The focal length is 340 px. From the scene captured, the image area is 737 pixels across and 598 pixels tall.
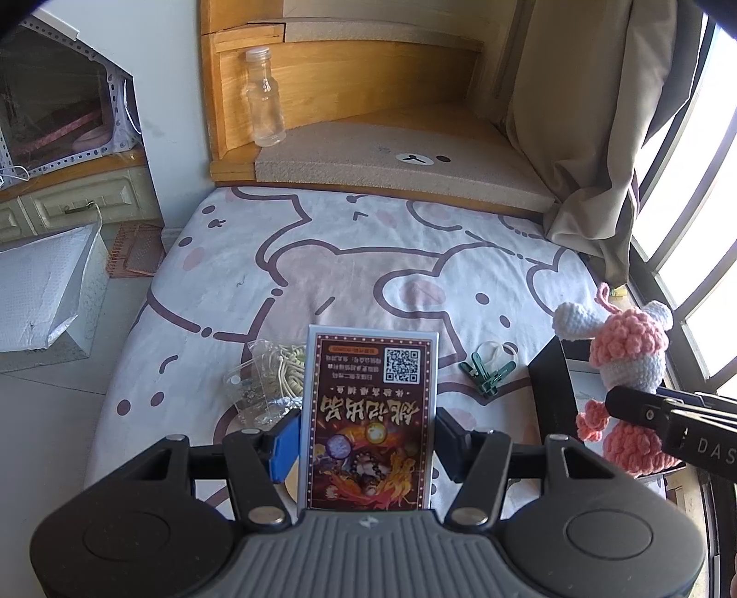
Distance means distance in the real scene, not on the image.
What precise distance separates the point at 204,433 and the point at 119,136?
0.576 metres

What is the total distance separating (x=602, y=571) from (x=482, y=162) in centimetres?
68.7

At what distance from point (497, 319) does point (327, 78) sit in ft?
1.817

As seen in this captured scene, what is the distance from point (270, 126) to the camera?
0.498 m

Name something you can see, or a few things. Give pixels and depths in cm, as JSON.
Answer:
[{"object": "card box", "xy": [369, 415], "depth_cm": 13.8}, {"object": "bed", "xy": [323, 258], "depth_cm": 45.4}, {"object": "open box", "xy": [549, 399], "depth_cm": 33.5}, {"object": "crochet doll", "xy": [621, 359], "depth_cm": 16.0}]

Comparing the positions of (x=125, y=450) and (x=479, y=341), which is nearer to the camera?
(x=125, y=450)

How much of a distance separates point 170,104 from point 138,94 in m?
0.069

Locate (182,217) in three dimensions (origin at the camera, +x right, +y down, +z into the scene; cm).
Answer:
(-37.0, -23.8, 58.7)

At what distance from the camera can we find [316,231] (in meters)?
0.489

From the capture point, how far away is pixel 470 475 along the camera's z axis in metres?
0.075

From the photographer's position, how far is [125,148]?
1.501ft

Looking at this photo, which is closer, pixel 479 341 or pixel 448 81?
pixel 479 341

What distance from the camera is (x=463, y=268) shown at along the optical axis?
477 mm

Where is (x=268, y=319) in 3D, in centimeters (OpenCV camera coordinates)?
(-11.4, -1.9, 38.5)

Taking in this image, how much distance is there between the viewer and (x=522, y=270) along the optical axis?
0.501 m

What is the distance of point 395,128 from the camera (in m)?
0.629

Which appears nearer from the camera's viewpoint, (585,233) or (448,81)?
(585,233)

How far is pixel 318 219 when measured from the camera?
508mm
